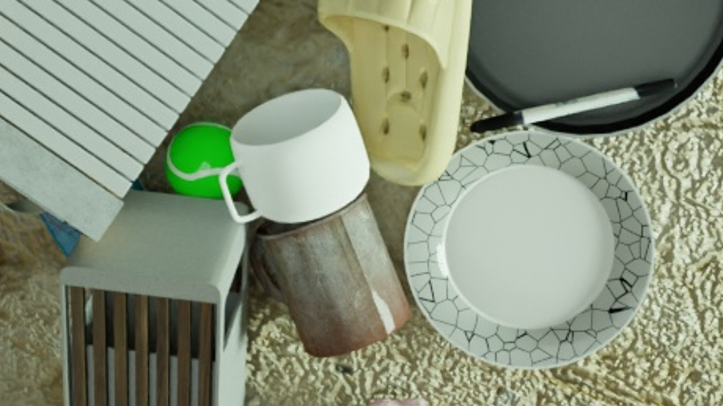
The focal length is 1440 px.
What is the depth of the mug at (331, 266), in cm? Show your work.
Edge pixels: (268, 221), (324, 358)
Real size ≈ 11.4 cm
Size in pixels = √((324 − 268)² + (358 − 221)²) = 148 px
Distance = focal length × real size ÷ size in pixels = 1440 × 11.4 ÷ 148 = 110.9 cm
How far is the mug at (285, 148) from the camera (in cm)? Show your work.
Edge pixels: (221, 172), (370, 172)
Real size ≈ 11.0 cm
Size in pixels = 370 − 221 = 149 px
Distance = focal length × real size ÷ size in pixels = 1440 × 11.0 ÷ 149 = 106.3 cm
